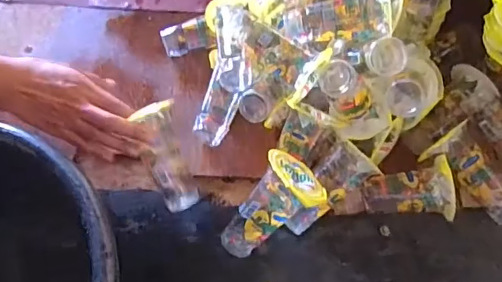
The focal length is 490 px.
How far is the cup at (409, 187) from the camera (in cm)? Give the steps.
Edges: (361, 187), (455, 187)
Real size ≈ 11.1 cm
Size in the image = 455 − 361 = 94 px
Distance = focal length × real size ÷ size in the image = 490 × 11.1 ÷ 94 = 57.9 cm
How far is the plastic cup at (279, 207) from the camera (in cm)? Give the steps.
Edges: (294, 156), (236, 257)
Real size ≈ 13.1 cm
Size in the image = √((294 − 236)² + (257 − 156)²) = 116 px
Distance = focal length × real size ÷ size in the image = 490 × 13.1 ÷ 116 = 55.3 cm
